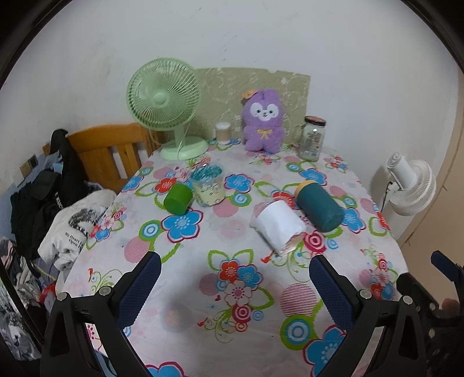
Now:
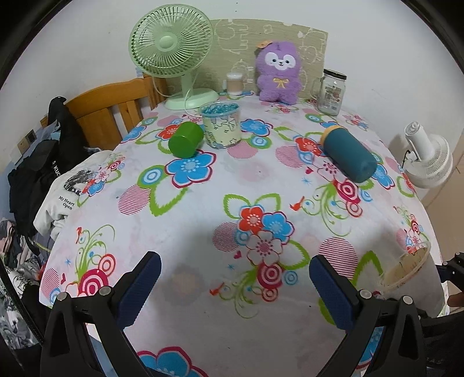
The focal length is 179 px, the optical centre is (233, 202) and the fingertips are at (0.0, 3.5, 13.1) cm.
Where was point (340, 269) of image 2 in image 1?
[300, 309]
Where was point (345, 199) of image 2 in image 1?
[311, 250]
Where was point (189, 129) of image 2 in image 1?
[180, 190]
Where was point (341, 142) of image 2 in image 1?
[311, 197]
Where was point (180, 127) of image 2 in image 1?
[173, 185]
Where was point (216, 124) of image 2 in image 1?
[202, 188]
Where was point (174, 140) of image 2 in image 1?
[167, 202]
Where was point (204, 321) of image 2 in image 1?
[192, 344]
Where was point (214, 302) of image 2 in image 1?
[200, 331]
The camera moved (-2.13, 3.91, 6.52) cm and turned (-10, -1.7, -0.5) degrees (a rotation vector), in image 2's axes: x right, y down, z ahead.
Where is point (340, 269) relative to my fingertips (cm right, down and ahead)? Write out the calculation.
Same point in image 1: (300, 309)
Lens distortion: too large to triangulate
Depth: about 16.8 cm
Right of the camera: about 12.3 cm
Down from the camera: about 7.7 cm
Offset = (right, down, depth) - fingertips = (12.3, 7.7, 16.8) - (0.0, 3.5, 13.1) = (12.3, 4.2, 3.7) cm
Between the fingers? no
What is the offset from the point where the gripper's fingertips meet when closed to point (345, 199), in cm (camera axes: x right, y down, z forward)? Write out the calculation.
Same point in image 1: (311, 250)
Lens distortion: too large to triangulate
Depth: about 23.1 cm
Right of the camera: about 16.7 cm
Down from the camera: about -0.4 cm
Offset = (right, down, depth) - fingertips = (16.7, -0.4, 23.1) - (0.0, 3.5, 13.1) = (16.7, -3.9, 10.0) cm
Between the fingers? no
